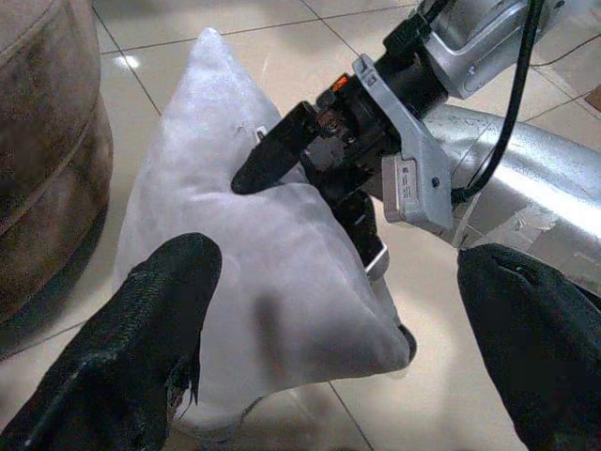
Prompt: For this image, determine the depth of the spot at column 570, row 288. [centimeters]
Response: ~7.4 centimeters

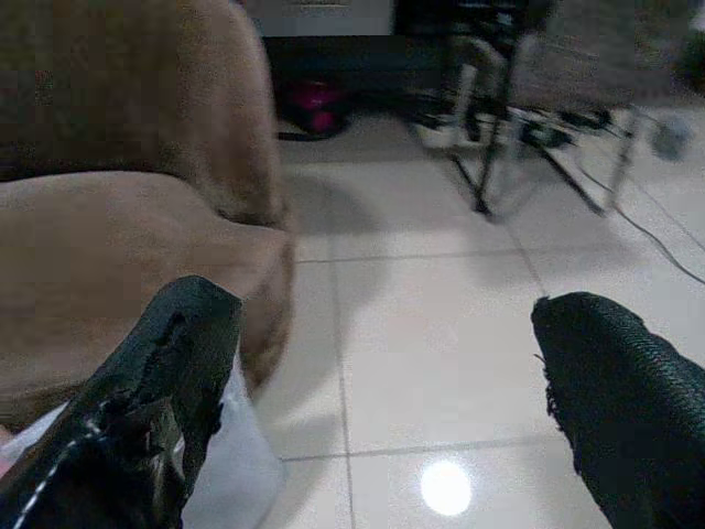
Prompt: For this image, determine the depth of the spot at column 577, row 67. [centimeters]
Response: ~106.0 centimeters

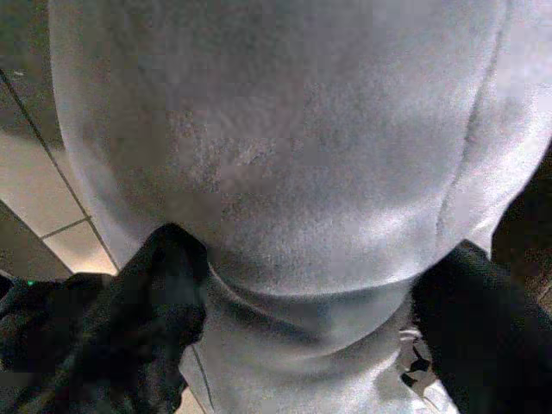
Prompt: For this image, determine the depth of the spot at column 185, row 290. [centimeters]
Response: ~6.7 centimeters

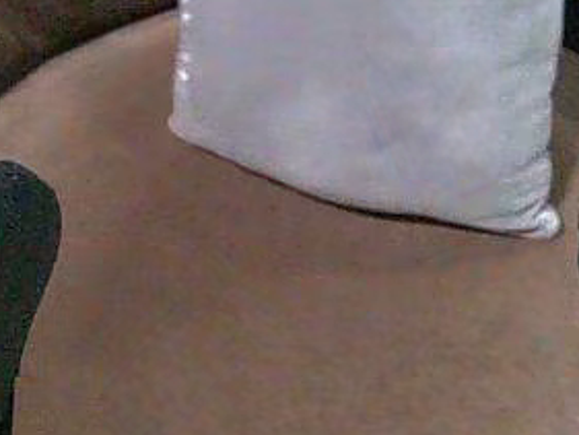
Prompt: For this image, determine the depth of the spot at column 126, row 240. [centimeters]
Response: ~58.5 centimeters

